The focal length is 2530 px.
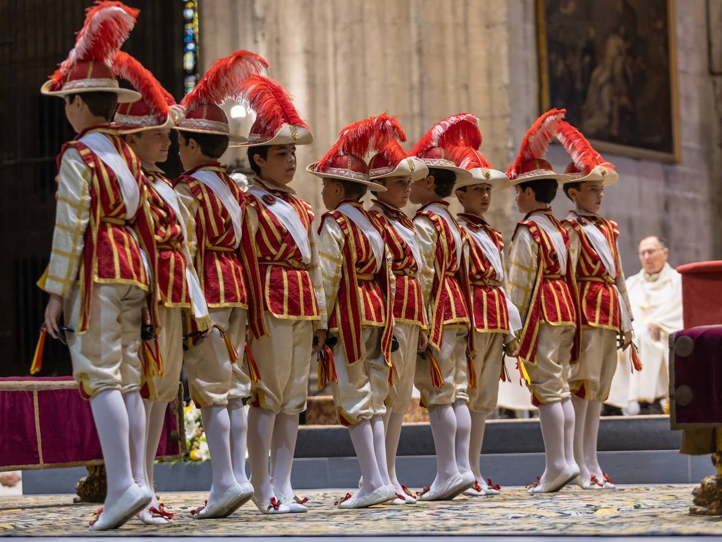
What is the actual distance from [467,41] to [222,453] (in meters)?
13.5

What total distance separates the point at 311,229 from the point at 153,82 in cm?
134

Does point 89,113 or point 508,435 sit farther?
point 508,435

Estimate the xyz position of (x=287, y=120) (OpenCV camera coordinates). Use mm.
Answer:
(-329, -671, 11311)

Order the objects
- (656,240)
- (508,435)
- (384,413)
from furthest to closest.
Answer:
1. (656,240)
2. (508,435)
3. (384,413)

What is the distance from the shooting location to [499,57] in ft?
76.0

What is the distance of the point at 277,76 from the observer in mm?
22981

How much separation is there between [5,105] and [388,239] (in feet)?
48.6

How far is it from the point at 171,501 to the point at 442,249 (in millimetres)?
2287

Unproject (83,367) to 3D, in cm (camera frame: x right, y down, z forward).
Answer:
(-102, 35, 928)

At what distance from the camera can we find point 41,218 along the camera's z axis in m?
26.0

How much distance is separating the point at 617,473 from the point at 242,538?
7.92m

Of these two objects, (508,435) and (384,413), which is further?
(508,435)

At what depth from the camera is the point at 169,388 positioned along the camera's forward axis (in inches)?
409

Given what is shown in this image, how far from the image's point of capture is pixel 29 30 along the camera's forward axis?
85.9 ft

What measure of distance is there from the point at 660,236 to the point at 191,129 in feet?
46.6

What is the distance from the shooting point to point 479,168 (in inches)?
543

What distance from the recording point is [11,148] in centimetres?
2642

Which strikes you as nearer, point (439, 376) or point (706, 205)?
point (439, 376)

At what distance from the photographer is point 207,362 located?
410 inches

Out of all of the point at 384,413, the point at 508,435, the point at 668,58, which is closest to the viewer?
the point at 384,413

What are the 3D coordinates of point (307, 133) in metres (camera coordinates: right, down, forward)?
(-0.24, -0.61, 11.34)

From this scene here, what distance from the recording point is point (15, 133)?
2642 cm
